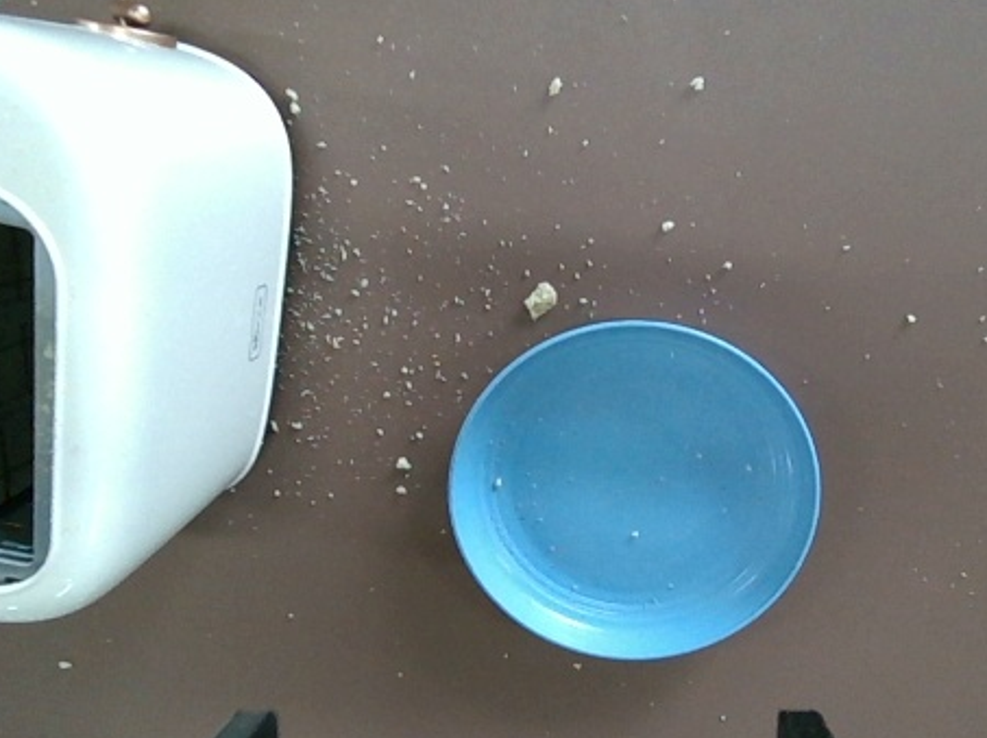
[request] Would a finger opening of 9.4 centimetres be too small for the blue plate at (637, 466)?
1: No
2: Yes
[reply] 2
[request] The white toaster won't move. To reach it, does the blue plate at (637, 466) go up or down in the image?
1: up
2: down
[reply] 1
[request] The white toaster doesn't move, so does the blue plate at (637, 466) have to travel farther from the camera or closer to the camera to get to it?
1: farther
2: closer
[reply] 2
[request] Which way must the blue plate at (637, 466) move to reach the white toaster, left or right?
1: left
2: right
[reply] 1
